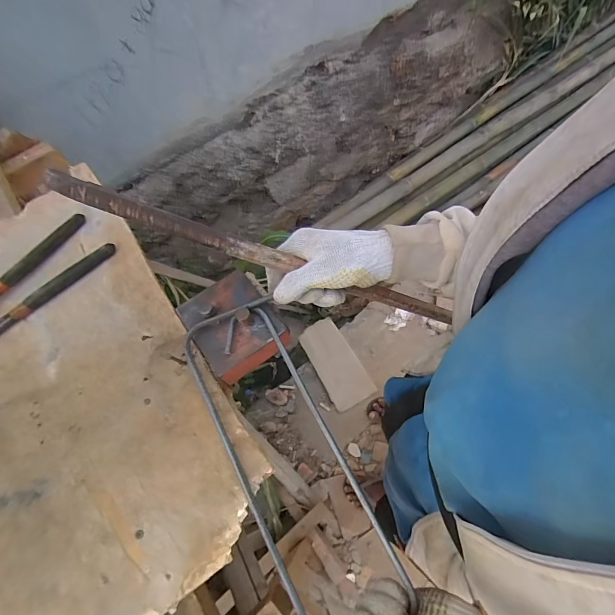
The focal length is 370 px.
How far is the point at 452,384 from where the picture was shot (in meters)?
0.319

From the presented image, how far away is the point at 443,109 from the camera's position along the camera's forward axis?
1.948 m

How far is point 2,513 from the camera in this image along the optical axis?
1.171 feet

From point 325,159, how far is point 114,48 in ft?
2.870

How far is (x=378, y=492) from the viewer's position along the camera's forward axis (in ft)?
4.033

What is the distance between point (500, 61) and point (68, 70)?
2083 millimetres

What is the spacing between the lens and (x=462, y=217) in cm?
38.8

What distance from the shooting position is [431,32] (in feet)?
5.278

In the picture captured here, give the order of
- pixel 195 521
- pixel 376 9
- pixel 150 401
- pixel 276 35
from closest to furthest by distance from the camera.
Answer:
pixel 195 521 < pixel 150 401 < pixel 276 35 < pixel 376 9

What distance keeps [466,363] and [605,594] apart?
16.8 centimetres

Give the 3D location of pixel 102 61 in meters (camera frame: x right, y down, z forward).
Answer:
(-0.490, -0.587, 0.896)

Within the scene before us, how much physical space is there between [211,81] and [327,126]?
0.505 meters

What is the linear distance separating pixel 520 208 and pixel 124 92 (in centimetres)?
109.6

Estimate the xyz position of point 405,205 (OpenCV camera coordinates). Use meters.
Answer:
(0.477, -0.495, 1.794)

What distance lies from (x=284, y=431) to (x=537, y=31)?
92.93 inches

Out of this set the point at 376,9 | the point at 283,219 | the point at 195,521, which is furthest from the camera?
the point at 283,219

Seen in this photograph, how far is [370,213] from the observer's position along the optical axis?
177.8 cm

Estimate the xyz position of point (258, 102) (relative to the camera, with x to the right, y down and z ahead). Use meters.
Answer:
(-0.169, -0.717, 1.300)

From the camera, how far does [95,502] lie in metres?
0.362

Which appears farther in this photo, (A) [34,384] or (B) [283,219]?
(B) [283,219]

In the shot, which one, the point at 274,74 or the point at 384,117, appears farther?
the point at 384,117

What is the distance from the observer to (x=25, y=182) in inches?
27.99
